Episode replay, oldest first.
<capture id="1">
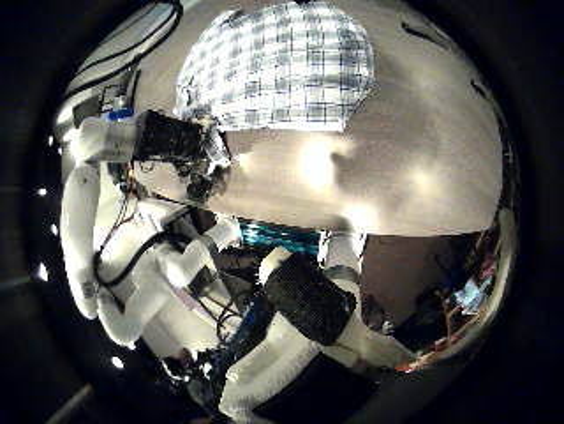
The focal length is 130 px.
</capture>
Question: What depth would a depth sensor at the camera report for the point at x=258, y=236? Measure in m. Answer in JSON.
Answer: {"answer_m": 0.53}

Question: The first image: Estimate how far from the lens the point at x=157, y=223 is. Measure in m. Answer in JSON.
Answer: {"answer_m": 1.25}

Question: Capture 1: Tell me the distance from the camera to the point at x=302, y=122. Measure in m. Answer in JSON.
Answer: {"answer_m": 0.21}

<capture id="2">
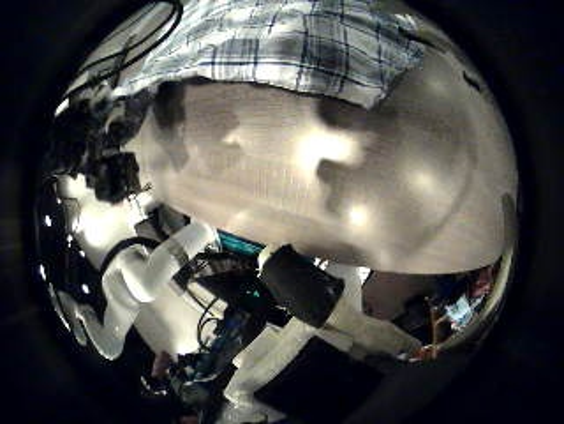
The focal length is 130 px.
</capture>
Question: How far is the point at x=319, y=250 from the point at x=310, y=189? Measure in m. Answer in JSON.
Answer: {"answer_m": 0.09}

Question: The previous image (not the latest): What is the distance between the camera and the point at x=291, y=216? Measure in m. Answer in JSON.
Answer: {"answer_m": 0.33}

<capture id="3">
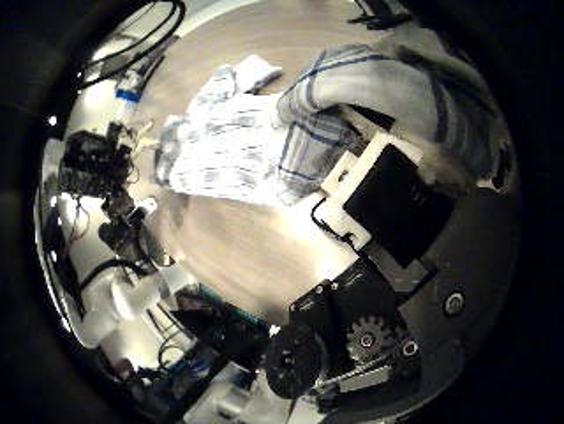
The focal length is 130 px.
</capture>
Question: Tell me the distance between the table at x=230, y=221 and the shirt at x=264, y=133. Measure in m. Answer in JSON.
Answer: {"answer_m": 0.16}

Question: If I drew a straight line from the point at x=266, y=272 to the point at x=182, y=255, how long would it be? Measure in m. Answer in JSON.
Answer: {"answer_m": 0.26}

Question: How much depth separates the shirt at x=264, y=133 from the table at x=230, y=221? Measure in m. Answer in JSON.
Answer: {"answer_m": 0.06}

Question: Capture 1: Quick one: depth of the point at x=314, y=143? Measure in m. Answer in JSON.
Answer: {"answer_m": 0.24}

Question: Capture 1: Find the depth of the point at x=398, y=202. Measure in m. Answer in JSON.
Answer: {"answer_m": 0.21}

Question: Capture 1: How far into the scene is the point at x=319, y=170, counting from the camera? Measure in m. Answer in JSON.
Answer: {"answer_m": 0.26}

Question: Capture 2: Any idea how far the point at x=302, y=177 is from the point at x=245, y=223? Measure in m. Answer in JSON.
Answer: {"answer_m": 0.13}

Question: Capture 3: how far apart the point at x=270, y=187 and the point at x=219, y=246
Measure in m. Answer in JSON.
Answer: {"answer_m": 0.17}

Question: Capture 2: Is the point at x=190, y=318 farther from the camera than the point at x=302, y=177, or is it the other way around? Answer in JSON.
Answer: {"answer": "point at x=190, y=318"}

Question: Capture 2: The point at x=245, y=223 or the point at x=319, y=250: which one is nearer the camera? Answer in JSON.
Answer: {"answer": "point at x=319, y=250"}

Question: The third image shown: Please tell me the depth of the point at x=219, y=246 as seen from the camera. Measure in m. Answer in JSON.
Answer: {"answer_m": 0.25}

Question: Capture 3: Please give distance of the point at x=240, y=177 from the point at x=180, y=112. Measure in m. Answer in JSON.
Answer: {"answer_m": 0.31}

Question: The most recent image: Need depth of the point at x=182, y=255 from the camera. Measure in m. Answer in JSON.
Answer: {"answer_m": 0.31}

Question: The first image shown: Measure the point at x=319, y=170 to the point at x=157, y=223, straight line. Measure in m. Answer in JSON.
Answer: {"answer_m": 1.84}

